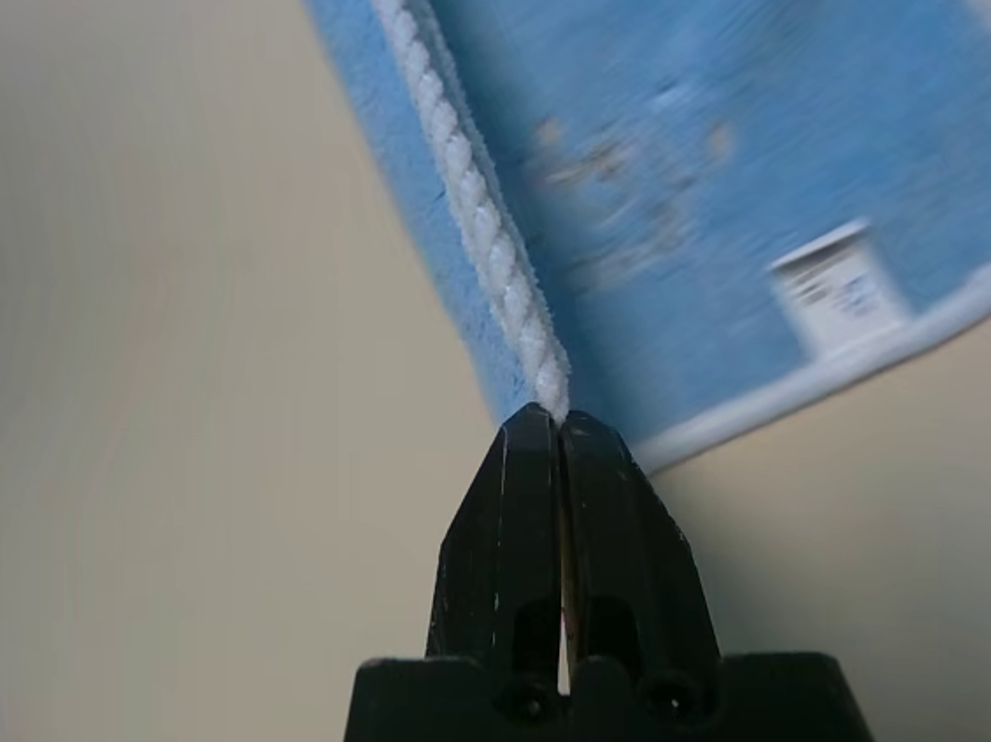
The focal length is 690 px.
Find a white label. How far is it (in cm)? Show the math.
Position in the image: (837, 297)
Opposite edges: (815, 243), (859, 342)
Apparent size = sqrt((859 - 815)**2 + (342 - 243)**2) = 108 px
Actual size ~ 2.8 cm
Depth = focal length * actual size / apparent size = 690 * 2.8 / 108 = 17.9 cm
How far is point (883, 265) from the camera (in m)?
0.178
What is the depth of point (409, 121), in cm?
20.2
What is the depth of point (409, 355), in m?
0.204
